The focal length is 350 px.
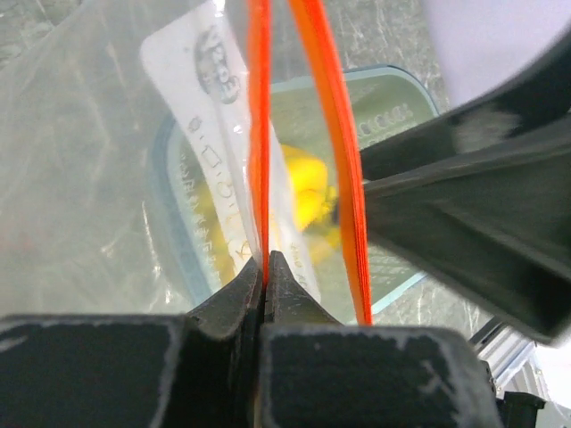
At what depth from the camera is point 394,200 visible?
118 mm

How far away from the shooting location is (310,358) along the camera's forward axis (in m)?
0.032

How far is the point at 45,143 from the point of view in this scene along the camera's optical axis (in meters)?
0.319

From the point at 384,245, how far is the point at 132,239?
288 mm

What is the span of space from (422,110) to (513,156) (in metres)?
0.287

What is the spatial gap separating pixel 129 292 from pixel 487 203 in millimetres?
326

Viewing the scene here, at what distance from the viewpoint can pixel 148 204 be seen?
0.359 m

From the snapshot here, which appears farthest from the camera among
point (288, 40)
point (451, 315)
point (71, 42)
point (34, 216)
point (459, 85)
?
point (459, 85)

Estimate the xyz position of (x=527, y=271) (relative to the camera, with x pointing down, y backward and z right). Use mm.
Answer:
(18, -111, 78)

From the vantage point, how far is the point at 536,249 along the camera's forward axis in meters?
0.105

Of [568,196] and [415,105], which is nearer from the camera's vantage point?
[568,196]

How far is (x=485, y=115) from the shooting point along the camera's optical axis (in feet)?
0.492

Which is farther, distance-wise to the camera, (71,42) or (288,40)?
(288,40)

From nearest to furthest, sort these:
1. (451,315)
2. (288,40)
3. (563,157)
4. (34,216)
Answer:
1. (563,157)
2. (34,216)
3. (288,40)
4. (451,315)

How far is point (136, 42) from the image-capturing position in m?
0.375

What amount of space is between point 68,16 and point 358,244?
0.387 meters

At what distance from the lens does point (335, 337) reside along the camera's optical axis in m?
0.033

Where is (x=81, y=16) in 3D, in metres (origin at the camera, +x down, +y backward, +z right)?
(-0.203, -0.350, -0.206)

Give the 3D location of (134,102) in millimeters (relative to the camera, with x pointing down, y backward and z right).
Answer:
(-121, -366, -159)

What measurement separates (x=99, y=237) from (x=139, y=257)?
4.1 cm

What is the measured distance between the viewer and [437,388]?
0.031m

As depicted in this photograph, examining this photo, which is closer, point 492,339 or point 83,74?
point 83,74
